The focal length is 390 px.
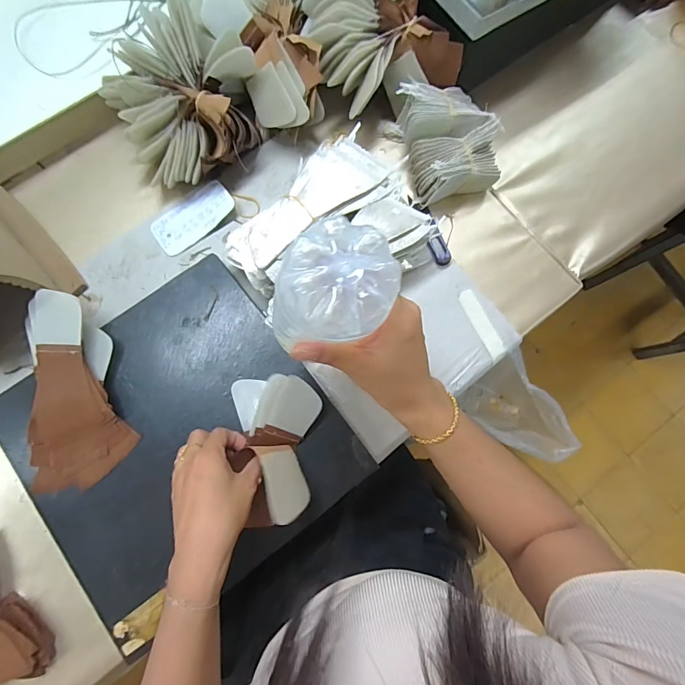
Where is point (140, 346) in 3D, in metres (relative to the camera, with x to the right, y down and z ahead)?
(-0.221, 0.005, 0.418)

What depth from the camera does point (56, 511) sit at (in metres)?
0.384

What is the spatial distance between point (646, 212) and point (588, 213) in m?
0.076

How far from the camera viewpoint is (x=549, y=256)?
19.08 inches

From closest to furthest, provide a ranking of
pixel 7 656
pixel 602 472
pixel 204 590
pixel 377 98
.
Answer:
pixel 204 590, pixel 7 656, pixel 377 98, pixel 602 472

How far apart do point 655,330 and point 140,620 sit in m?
1.490

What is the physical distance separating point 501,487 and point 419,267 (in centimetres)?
26.4

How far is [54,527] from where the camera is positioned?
38.1cm

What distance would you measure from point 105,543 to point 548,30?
0.827 meters

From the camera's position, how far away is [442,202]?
0.502 metres

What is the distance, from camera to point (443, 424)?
1.012 feet

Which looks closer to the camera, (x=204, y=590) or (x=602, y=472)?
(x=204, y=590)

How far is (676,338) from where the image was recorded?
117.2cm

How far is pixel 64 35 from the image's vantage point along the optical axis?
1.617 feet

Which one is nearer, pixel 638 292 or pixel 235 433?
pixel 235 433

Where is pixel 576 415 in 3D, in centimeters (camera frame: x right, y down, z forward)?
(70.9, 22.4, 119.7)

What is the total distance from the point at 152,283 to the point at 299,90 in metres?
0.277

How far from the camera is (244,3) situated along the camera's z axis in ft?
1.403

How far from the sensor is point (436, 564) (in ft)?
1.534

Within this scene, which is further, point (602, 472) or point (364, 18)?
point (602, 472)

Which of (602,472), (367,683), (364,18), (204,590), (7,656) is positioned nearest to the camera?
(367,683)

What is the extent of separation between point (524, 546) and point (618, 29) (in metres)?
0.689

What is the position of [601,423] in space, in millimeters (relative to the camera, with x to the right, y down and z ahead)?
(774, 245, 1179)
